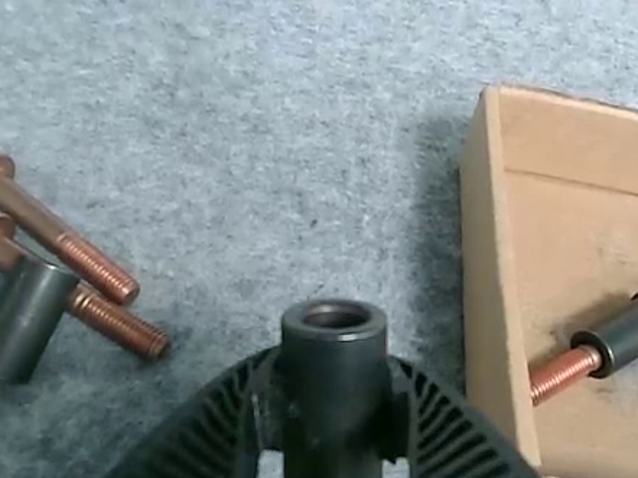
is the dark sleeve located at (331,405) closer than 20 cm to the camera
Answer yes or no.
Answer:
yes
Find the difference in distance from the camera, point (513,25) versus point (244,197). Report lengths in cm.
Answer:
10.8 cm
Checking: how far is point (318,436) from my camera right now in cm?
Answer:
11.2 cm
Find the depth of point (67,162). Report lengths in cm.
Answer:
24.3 cm
What depth would a depth sensor at the camera report for point (36,387) in cm?
Answer:
19.0 cm
More than 20 cm between the camera and point (453,100)? Answer yes or no.
Answer:
yes
Does the gap between the lens and point (517,178) exceed 15 cm? Answer yes or no.
Answer:
yes
